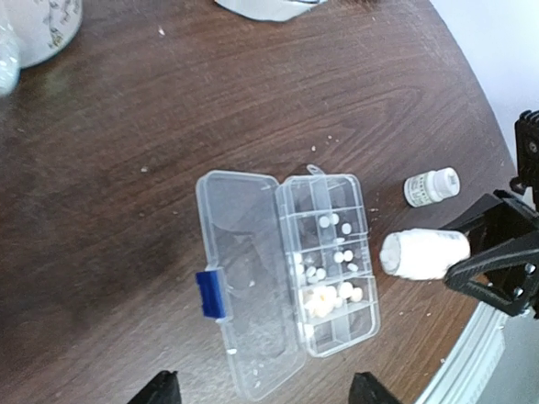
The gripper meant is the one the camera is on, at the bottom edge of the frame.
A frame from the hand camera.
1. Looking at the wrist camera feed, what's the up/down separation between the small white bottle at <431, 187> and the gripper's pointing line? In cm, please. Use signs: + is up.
+2
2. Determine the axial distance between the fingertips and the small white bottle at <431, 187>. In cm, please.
18
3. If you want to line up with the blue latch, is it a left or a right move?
left
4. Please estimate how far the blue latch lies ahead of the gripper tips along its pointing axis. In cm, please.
7
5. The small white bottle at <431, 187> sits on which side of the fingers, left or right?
right
